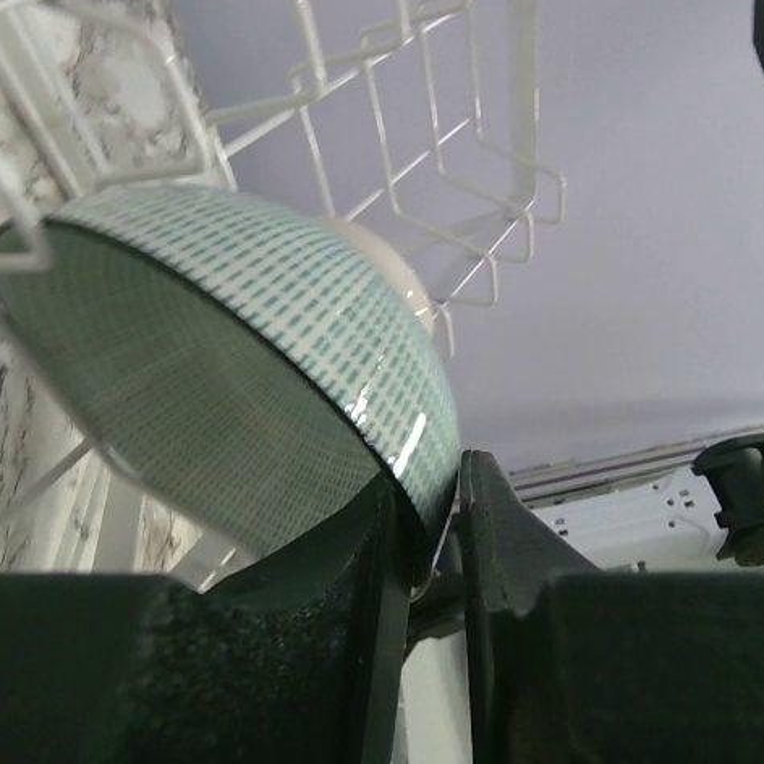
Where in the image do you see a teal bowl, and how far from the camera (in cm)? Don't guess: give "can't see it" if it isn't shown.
(222, 376), 16 centimeters
